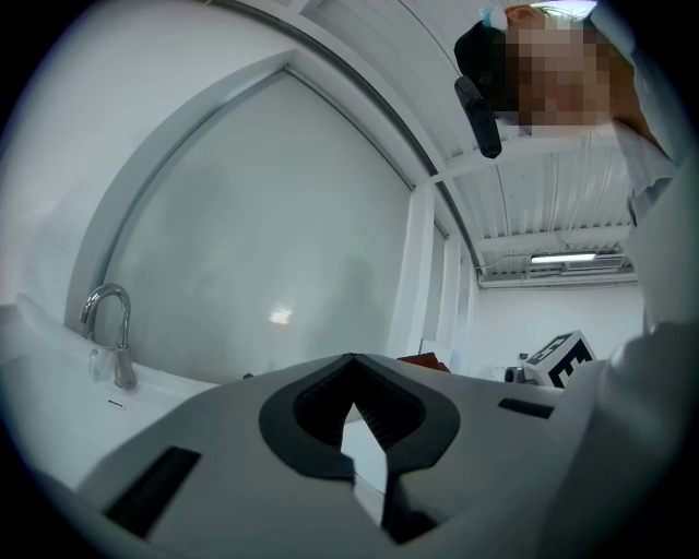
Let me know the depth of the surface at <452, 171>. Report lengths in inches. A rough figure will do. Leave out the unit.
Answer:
56
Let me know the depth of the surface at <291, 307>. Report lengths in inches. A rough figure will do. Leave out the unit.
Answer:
28
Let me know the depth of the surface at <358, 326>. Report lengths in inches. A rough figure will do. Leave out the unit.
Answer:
39
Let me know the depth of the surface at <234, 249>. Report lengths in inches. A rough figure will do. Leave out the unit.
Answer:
22
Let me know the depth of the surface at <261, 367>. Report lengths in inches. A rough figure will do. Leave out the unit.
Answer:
23
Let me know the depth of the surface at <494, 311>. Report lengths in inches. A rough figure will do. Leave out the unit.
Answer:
136
